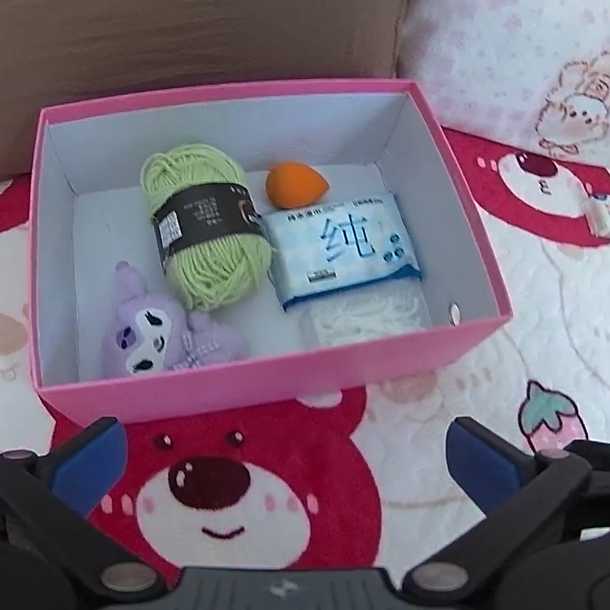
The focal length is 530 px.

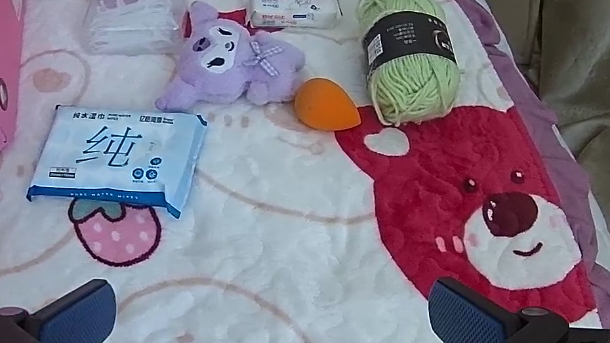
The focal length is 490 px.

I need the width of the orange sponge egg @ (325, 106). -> 4.9cm
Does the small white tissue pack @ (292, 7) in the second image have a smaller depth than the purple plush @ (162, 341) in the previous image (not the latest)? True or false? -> false
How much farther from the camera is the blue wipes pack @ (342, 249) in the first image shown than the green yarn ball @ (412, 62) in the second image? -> 6.0cm
